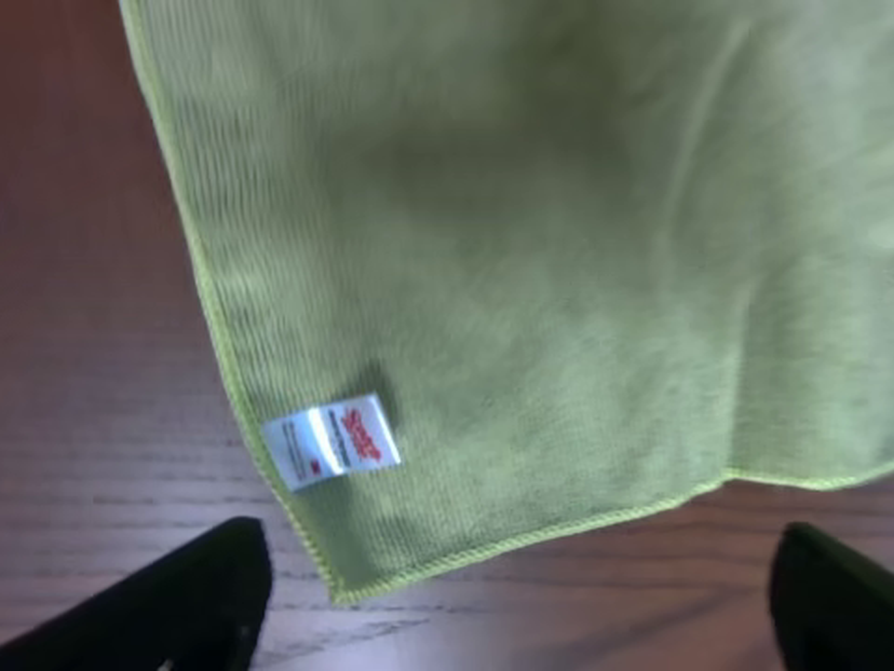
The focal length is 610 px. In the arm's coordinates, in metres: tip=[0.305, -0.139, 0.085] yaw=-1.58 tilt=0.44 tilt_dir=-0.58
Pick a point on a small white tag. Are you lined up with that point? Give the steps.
Small white tag: at (330, 440)
Spot straight below the gripper: (438, 422)
Offset right in the picture ≈ -0.031 m
Offset up in the picture ≈ -0.004 m
Picture right, in the arm's axes = (cos(yaw), sin(yaw)) = (cos(-1.58), sin(-1.58)) = (-0.009, -1.000)
Picture up, in the arm's axes = (-sin(yaw), cos(yaw)) = (1.000, -0.009)
Move = offset right × picture right + offset up × picture up = -0.031 × (-0.009, -1.000) + (-0.004) × (1.000, -0.009) = (-0.004, 0.031) m
Goal = tip + move = (0.305, -0.139) + (-0.004, 0.031) = (0.301, -0.108) m
Length of the move = √((-0.004)² + 0.031²) = 0.031 m
Lined up (within 0.02 m)? 0.031 ≥ 0.02, so no
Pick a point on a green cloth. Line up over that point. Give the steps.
Green cloth: at (632, 226)
Spot straight below the gripper: (438, 422)
Offset right in the picture ≈ 0.060 m
Offset up in the picture ≈ 0.061 m
Picture right, in the arm's axes = (cos(yaw), sin(yaw)) = (cos(-1.58), sin(-1.58)) = (-0.009, -1.000)
Picture up, in the arm's axes = (-sin(yaw), cos(yaw)) = (1.000, -0.009)
Move = offset right × picture right + offset up × picture up = 0.060 × (-0.009, -1.000) + 0.061 × (1.000, -0.009) = (0.060, -0.061) m
Goal = tip + move = (0.305, -0.139) + (0.060, -0.061) = (0.365, -0.200) m
Length of the move = √(0.060² + (-0.061)²) = 0.086 m
Lined up to begin with (within 0.02 m)? 0.086 ≥ 0.02, so no
